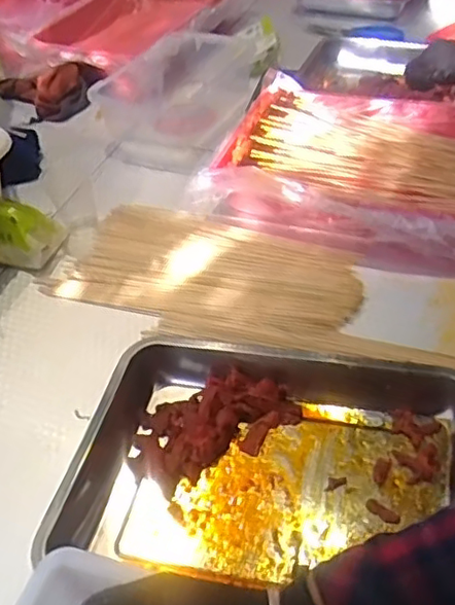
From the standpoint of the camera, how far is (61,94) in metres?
1.095

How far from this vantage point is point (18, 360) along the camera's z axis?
2.344 feet

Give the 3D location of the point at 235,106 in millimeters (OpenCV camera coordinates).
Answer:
(13, -323, 1043)

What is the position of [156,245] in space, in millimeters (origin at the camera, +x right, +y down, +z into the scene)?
(-89, -72, 800)

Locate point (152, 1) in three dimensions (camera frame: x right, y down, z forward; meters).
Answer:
(-0.157, -0.638, 1.355)

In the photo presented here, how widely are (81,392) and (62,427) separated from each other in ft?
0.147

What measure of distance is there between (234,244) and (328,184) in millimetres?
146

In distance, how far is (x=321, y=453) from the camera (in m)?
0.582

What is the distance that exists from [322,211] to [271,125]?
0.164 m

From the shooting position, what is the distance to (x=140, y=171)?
3.163 ft

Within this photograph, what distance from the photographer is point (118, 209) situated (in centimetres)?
86.7

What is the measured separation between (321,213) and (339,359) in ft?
0.772

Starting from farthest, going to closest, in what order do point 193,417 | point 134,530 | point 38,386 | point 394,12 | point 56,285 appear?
point 394,12, point 56,285, point 38,386, point 193,417, point 134,530

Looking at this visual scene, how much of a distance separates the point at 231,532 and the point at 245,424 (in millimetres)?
111

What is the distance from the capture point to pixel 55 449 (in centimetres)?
61.9

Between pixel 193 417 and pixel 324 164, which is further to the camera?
pixel 324 164

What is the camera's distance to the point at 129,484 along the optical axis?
1.881 ft

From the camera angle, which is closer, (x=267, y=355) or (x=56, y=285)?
(x=267, y=355)

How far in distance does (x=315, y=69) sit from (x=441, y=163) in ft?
1.186

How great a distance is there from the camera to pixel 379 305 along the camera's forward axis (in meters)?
0.708

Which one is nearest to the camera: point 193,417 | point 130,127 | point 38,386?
point 193,417

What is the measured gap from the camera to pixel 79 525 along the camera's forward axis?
562 millimetres

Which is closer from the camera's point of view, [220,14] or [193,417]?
[193,417]
